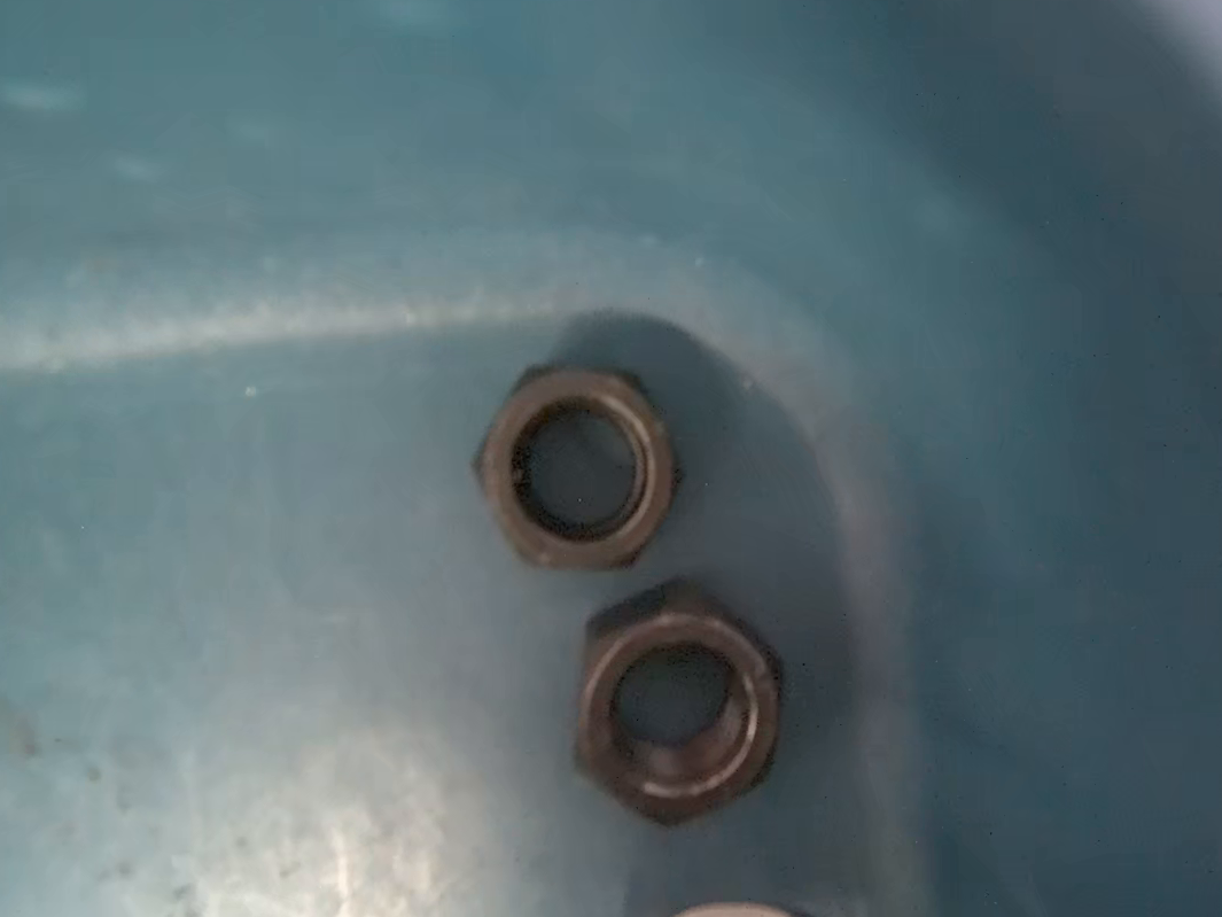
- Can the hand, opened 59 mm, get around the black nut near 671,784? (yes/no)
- yes
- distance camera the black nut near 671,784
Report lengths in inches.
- about 3.7 in
